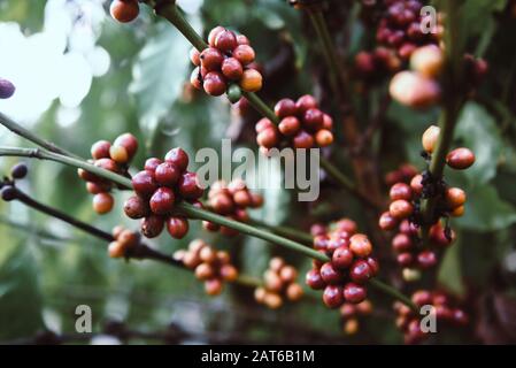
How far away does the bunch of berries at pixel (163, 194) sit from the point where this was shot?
368 mm
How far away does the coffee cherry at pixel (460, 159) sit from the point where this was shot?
377 mm
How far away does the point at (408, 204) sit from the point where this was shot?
395 mm
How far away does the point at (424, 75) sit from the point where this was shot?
291 mm
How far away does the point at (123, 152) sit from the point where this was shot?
405 mm
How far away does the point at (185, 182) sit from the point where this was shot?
377 mm
